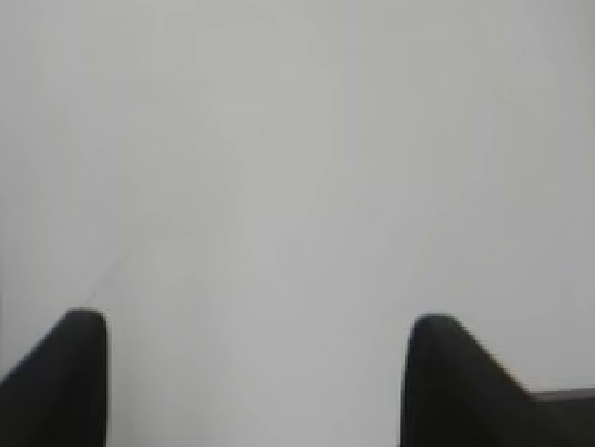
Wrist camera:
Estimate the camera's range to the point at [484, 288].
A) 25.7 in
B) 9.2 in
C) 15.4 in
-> C
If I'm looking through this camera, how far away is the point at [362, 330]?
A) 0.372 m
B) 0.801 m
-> A
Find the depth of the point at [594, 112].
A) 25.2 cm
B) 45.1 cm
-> B
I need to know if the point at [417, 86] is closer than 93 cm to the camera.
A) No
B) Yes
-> B
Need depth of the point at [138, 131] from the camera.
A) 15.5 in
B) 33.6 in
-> A
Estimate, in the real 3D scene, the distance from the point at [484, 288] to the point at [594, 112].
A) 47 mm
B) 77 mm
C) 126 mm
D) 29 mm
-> C
